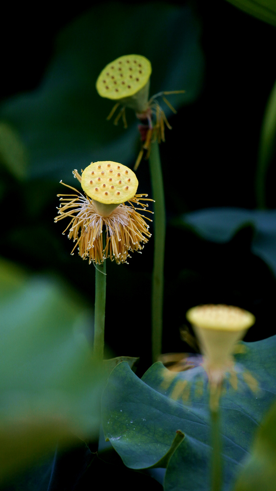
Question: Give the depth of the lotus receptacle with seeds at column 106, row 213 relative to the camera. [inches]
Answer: 16.4

